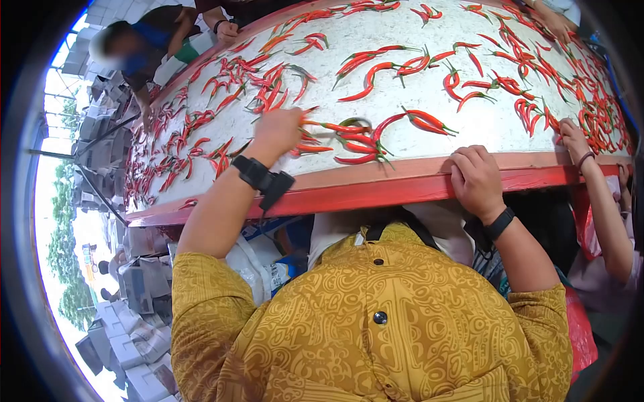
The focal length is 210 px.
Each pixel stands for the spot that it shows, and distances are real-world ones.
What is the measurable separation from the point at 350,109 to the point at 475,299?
14.94 inches

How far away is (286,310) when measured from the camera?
0.612 ft

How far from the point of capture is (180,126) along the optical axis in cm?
54.9

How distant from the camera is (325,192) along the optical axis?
1.230 ft

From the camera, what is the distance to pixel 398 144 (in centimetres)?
35.6

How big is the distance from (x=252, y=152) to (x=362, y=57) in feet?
1.043

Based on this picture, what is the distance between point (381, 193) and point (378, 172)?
43 mm

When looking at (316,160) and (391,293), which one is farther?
(316,160)

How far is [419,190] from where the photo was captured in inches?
12.87

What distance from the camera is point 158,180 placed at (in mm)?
578

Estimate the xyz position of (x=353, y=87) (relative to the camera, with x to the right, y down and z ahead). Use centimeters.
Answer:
(3.8, -24.4, 38.1)

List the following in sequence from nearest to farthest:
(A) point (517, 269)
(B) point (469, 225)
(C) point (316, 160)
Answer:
(A) point (517, 269)
(B) point (469, 225)
(C) point (316, 160)

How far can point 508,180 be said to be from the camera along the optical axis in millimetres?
285

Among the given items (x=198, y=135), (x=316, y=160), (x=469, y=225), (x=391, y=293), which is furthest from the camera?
(x=198, y=135)

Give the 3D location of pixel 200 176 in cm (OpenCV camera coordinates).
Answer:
(-37.5, -7.6, 48.5)

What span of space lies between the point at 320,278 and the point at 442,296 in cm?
13.0

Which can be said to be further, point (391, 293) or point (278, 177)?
point (278, 177)

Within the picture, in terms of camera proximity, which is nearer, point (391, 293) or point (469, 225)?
point (391, 293)

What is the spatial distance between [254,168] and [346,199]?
0.165 m

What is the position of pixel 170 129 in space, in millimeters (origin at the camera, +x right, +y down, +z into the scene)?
(-647, -296, 580)

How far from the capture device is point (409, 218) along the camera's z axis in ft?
1.463

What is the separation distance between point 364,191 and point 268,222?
0.459 metres

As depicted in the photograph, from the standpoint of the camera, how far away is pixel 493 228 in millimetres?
266
